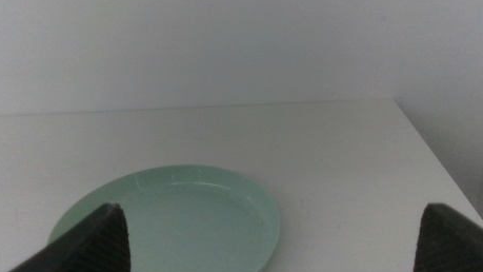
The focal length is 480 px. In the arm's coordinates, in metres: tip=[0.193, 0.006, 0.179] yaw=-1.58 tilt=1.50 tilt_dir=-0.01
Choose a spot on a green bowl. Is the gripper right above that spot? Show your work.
Green bowl: at (178, 233)
Spot straight below the gripper: below the image
Offset right in the image ~ -0.069 m
Offset up in the image ~ 0.235 m
Image right, in the arm's axes = (cos(yaw), sin(yaw)) = (cos(-1.58), sin(-1.58)) = (-0.009, -1.000)
Image up, in the arm's axes = (-sin(yaw), cos(yaw)) = (1.000, -0.009)
Move = offset right * image right + offset up * image up = -0.069 * (-0.009, -1.000) + 0.235 * (1.000, -0.009) = (0.236, 0.067) m
Target = tip + move = (0.193, 0.006) + (0.236, 0.067) = (0.429, 0.073) m
Distance to move = sqrt(0.236**2 + 0.067**2) = 0.245 m
Lined up (within 0.02 m)? 0.245 >= 0.02, so no
